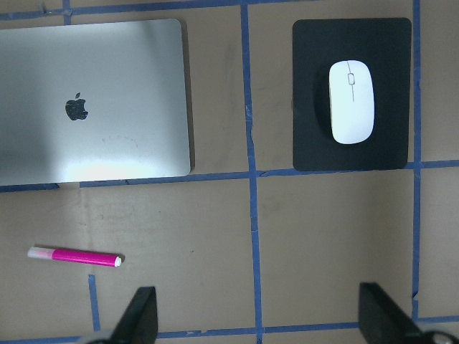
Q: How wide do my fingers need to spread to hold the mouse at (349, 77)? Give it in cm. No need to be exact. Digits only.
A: 6
